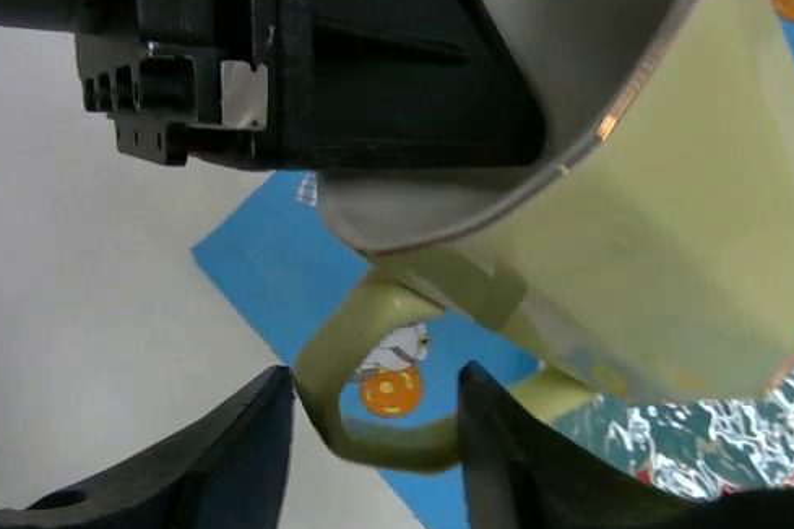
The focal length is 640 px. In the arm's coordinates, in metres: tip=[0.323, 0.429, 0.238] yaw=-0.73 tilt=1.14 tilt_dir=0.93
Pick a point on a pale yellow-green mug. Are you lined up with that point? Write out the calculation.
Pale yellow-green mug: pixel (664, 260)
Spot straight below the gripper: (373, 376)
Gap right in the picture ≈ 0.058 m
Gap up in the picture ≈ 0.013 m
Picture right, in the arm's axes = (cos(yaw), sin(yaw)) = (cos(-0.73), sin(-0.73)) = (0.745, -0.667)
Picture up, in the arm's axes = (-sin(yaw), cos(yaw)) = (0.667, 0.745)
Move = gap right · picture right + gap up · picture up = 0.058 · (0.745, -0.667) + 0.013 · (0.667, 0.745) = (0.052, -0.029) m
Target = tip + move = (0.323, 0.429) + (0.052, -0.029) = (0.375, 0.400) m
Distance to move = √(0.052² + (-0.029)²) = 0.060 m
Lined up (within 0.02 m)? 0.060 ≥ 0.02, so no
